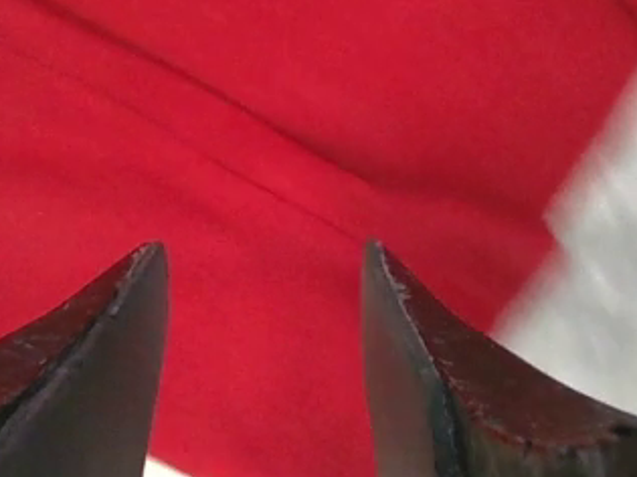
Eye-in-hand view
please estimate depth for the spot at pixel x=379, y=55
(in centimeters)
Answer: 20.7 cm
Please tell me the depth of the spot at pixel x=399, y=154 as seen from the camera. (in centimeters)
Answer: 21.7 cm
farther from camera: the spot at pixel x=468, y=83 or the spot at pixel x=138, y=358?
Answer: The spot at pixel x=468, y=83
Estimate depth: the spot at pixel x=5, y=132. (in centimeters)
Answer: 21.0 cm
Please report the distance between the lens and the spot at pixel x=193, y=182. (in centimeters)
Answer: 21.7 cm
